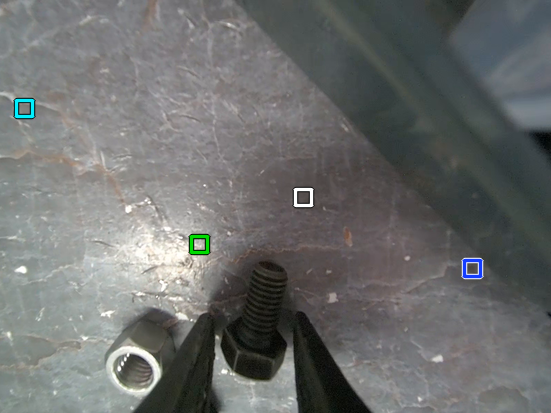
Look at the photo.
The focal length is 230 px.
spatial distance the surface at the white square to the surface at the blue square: 0.070 m
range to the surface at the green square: 0.091 m
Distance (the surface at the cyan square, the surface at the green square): 0.079 m
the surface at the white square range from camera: 0.087 m
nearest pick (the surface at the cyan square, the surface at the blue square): the surface at the cyan square
